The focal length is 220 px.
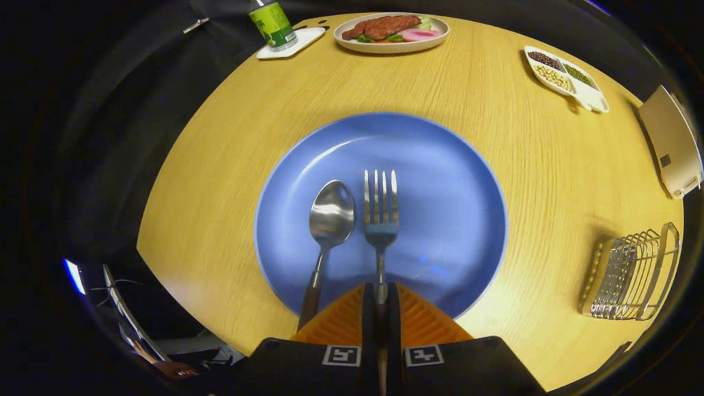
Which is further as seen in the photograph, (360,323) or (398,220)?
(398,220)

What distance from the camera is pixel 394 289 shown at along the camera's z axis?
127 mm

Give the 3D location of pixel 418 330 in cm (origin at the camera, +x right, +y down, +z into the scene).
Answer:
(2.8, 6.9, 8.1)

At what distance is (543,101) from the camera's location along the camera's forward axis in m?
0.184

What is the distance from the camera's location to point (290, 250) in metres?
0.193

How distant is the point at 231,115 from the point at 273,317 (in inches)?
13.56

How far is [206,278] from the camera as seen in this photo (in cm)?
22.6

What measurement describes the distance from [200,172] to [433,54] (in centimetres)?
41.2

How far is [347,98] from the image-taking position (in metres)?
0.255

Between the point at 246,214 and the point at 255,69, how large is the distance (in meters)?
0.374

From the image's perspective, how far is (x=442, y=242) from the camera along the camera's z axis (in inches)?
6.41

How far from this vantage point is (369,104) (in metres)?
0.242

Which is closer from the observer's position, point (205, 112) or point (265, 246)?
point (265, 246)

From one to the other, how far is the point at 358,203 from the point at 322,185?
1.61 inches

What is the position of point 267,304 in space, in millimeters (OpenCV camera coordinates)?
(-90, 121, 192)

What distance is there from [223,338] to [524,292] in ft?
1.123

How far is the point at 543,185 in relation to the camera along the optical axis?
154mm

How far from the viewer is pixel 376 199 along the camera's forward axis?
18.4 cm

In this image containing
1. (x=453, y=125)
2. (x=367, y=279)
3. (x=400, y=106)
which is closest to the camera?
(x=367, y=279)

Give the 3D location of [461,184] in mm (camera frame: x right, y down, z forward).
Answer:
(90, -13, 169)

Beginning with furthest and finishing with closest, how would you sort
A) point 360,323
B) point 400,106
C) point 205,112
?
point 205,112
point 400,106
point 360,323

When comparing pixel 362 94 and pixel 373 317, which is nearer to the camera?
pixel 373 317

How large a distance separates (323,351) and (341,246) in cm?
12.2
